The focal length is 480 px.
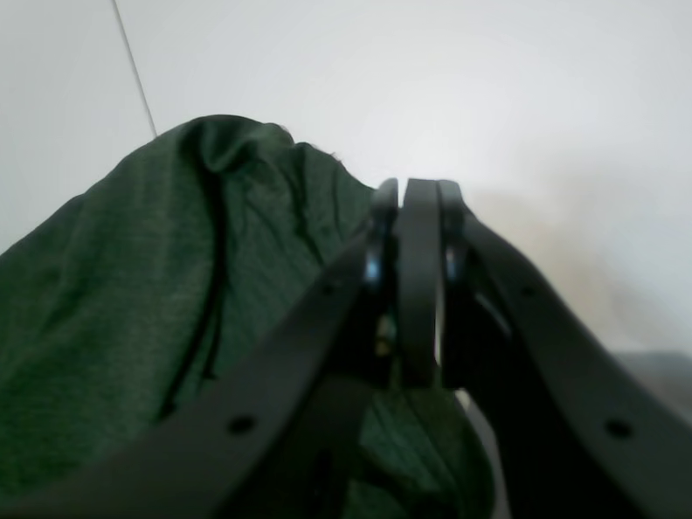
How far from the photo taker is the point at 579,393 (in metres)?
0.059

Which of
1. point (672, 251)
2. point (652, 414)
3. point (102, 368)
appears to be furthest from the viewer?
point (102, 368)

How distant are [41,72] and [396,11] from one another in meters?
0.176

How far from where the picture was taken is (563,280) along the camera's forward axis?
168 millimetres

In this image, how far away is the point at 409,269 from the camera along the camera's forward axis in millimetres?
92

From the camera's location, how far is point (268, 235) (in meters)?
0.184

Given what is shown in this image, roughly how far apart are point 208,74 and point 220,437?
198 millimetres

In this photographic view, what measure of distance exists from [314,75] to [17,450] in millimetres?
190

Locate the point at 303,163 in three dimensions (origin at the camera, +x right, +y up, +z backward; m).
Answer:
(-0.015, 0.037, -0.191)

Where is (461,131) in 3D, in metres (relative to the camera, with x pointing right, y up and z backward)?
(0.046, 0.050, -0.183)

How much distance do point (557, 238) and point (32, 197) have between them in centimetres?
24.1

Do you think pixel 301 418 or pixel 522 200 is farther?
pixel 522 200

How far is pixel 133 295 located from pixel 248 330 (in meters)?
0.049

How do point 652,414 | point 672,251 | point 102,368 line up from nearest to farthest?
point 652,414 < point 672,251 < point 102,368

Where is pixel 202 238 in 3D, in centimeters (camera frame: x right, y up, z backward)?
(-5.2, 0.8, -18.9)

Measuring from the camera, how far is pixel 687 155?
0.503ft

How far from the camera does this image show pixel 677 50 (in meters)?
0.155

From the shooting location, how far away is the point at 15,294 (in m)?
0.229

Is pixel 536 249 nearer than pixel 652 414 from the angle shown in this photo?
No

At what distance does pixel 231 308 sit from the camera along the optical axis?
189mm

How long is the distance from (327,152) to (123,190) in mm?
80

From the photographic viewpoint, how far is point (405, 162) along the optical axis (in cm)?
19.0
